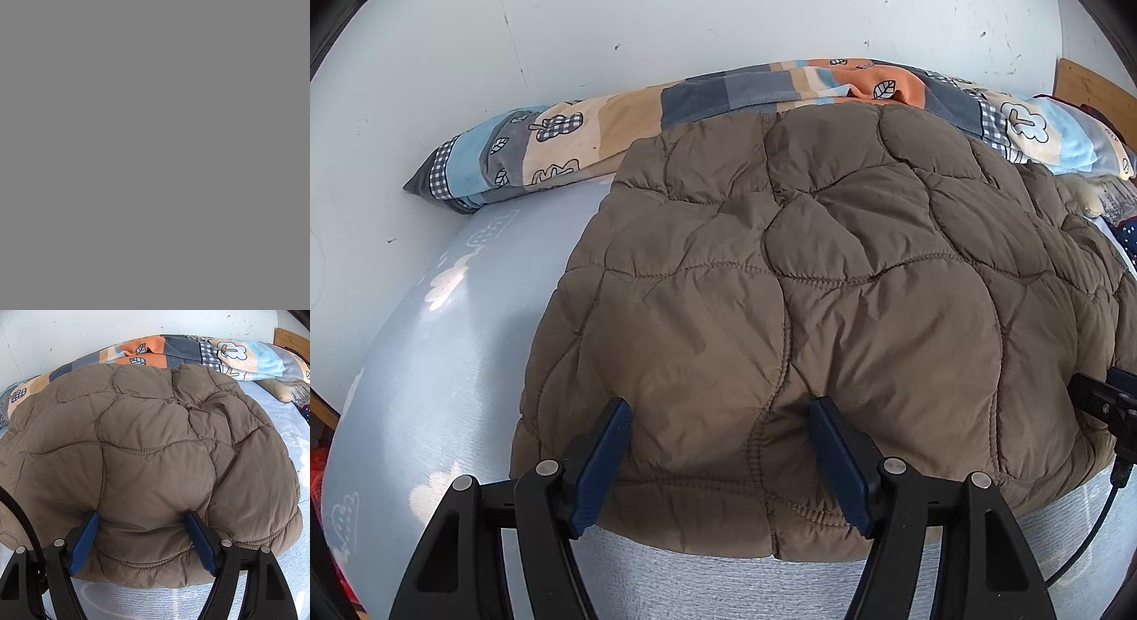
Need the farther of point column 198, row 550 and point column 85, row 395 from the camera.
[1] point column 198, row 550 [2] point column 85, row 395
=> 2
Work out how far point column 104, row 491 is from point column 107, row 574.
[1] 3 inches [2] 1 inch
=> 1
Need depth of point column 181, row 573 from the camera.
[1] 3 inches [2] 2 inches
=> 1
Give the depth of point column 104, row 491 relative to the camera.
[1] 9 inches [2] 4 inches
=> 2
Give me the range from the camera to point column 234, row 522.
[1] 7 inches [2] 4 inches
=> 2
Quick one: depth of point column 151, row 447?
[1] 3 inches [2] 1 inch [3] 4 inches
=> 3
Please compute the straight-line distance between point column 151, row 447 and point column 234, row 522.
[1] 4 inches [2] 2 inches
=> 1
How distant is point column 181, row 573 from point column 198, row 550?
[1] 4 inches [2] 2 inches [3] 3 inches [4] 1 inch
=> 4
